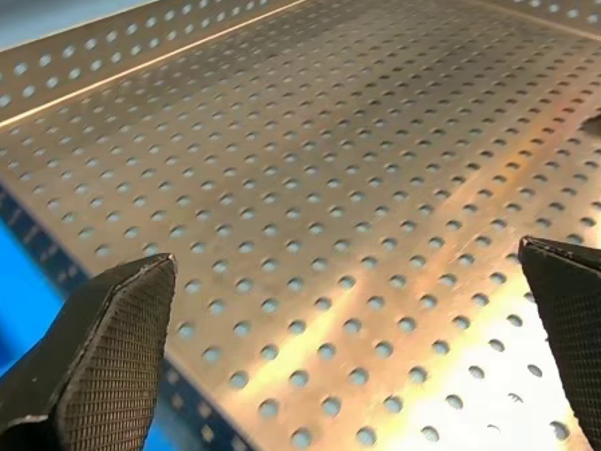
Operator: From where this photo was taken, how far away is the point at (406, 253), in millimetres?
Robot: 243mm
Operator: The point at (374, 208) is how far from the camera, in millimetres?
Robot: 264mm
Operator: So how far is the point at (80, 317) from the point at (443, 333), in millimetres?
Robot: 165mm
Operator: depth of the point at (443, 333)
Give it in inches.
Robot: 8.3in
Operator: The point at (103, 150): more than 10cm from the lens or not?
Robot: Yep
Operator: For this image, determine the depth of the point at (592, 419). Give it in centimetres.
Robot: 8.2cm
